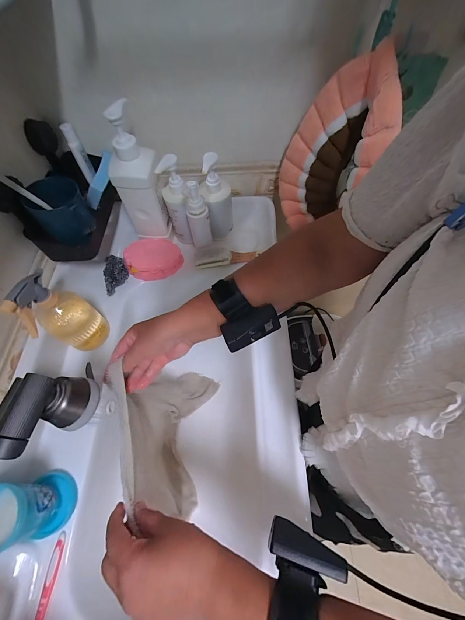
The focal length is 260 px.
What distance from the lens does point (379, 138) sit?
39.5cm

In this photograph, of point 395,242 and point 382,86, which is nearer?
point 395,242

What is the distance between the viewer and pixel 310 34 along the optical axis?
38.7cm

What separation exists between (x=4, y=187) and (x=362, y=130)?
557mm

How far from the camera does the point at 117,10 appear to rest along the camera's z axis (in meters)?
0.452

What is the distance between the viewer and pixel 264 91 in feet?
1.583

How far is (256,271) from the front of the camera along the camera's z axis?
33.9 centimetres

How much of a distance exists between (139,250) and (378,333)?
1.650 ft

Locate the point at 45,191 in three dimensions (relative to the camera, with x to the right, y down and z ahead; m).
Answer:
(-0.321, -0.203, 0.450)

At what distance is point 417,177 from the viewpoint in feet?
0.655

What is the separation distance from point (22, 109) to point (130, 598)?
2.400ft

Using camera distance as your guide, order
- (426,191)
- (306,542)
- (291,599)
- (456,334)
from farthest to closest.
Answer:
(306,542) > (291,599) > (426,191) > (456,334)

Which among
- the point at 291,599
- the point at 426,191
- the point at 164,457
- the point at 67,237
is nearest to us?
the point at 426,191

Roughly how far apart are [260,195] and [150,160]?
0.292m

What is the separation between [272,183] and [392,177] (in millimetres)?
467

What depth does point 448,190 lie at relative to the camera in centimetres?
16.4

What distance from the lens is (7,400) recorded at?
0.356 meters

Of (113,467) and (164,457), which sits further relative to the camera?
(164,457)

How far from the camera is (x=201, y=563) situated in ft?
0.775

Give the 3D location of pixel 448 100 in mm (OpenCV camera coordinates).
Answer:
(146, -141, 177)

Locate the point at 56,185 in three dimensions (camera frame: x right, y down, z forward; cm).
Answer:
(-30.5, -21.4, 45.3)

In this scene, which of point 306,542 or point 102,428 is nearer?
point 306,542

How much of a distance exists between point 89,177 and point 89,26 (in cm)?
24.3
